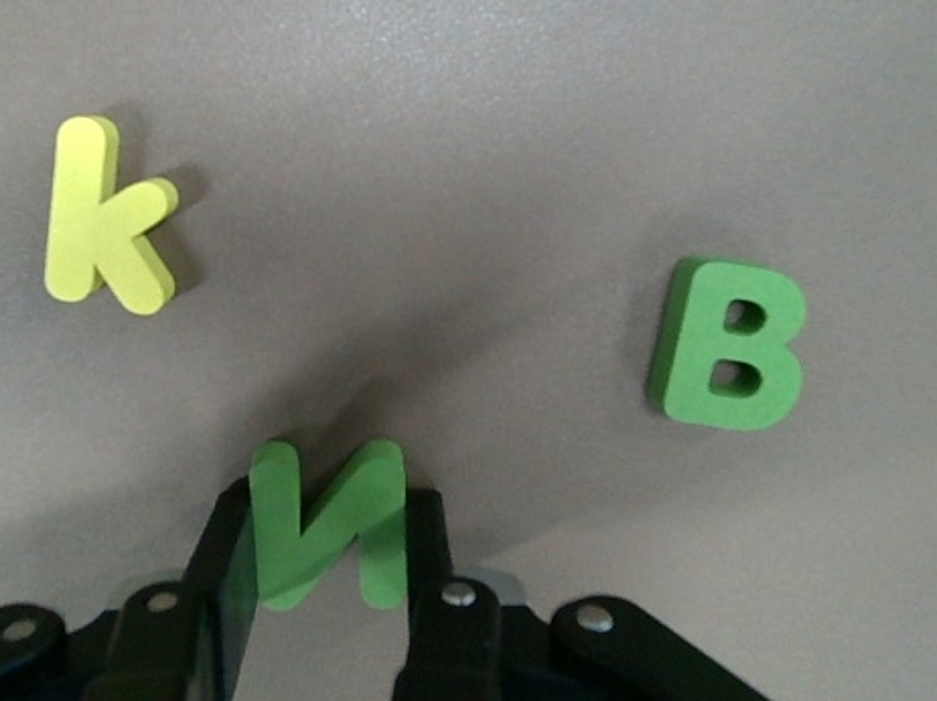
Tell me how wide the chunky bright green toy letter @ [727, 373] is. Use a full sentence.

Side to side, the width of the chunky bright green toy letter @ [727, 373] is about 0.9 inches.

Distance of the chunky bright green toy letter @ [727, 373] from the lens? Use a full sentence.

The chunky bright green toy letter @ [727, 373] is at a depth of 5.8 inches.

